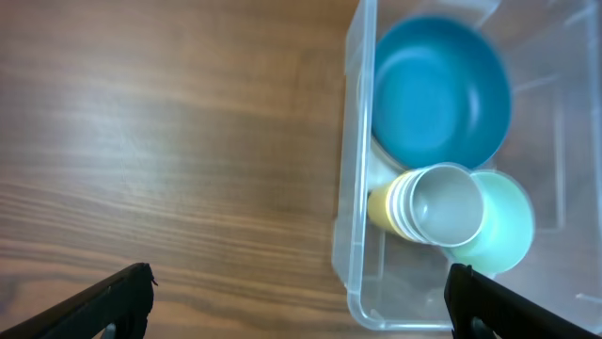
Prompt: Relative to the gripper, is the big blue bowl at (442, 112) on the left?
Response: nope

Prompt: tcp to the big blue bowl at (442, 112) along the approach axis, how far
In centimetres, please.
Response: roughly 35.4 centimeters

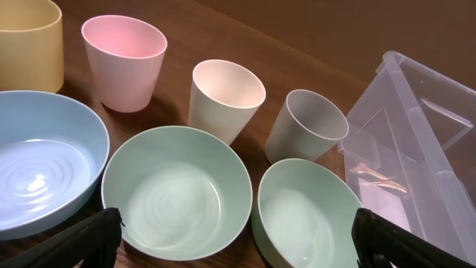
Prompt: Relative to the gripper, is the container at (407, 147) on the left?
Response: nope

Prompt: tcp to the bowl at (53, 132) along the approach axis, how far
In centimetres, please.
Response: roughly 12.9 centimeters

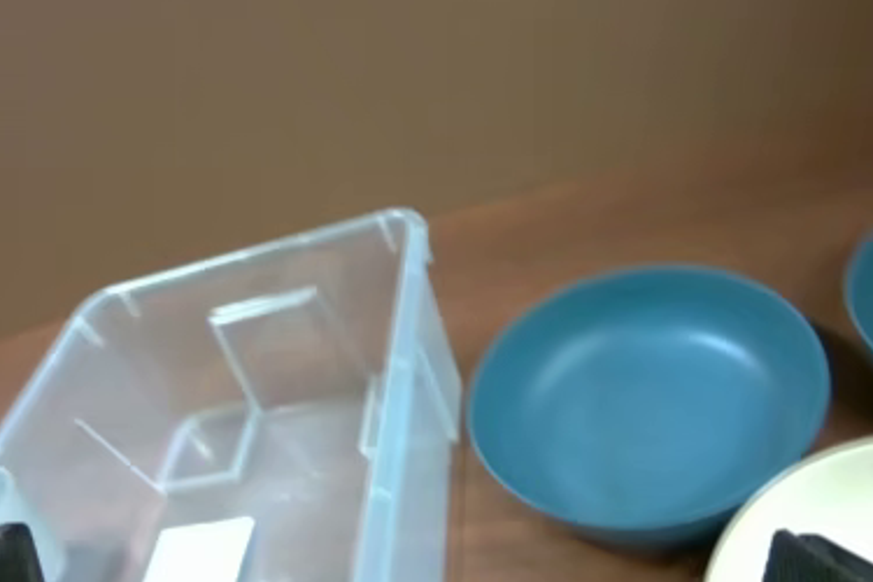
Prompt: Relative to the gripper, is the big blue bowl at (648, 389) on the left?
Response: nope

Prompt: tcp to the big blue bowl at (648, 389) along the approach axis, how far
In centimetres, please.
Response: roughly 34.1 centimeters

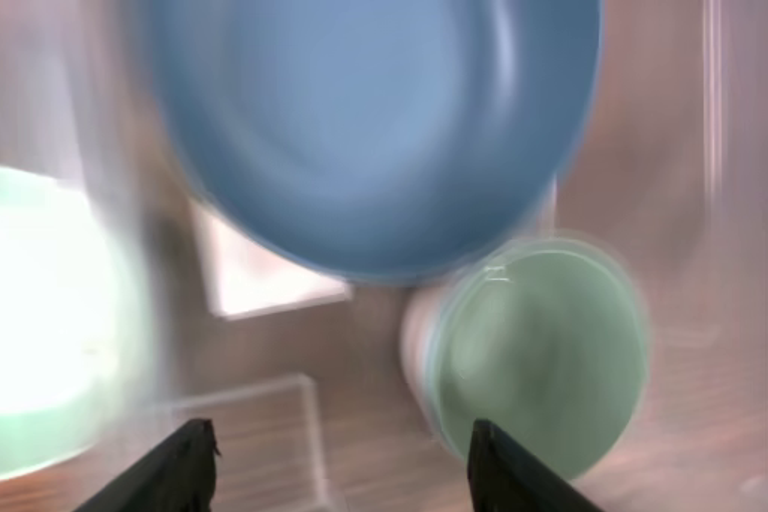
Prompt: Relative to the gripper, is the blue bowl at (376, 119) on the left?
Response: nope

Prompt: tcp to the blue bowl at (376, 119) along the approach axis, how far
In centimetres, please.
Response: roughly 20.0 centimeters

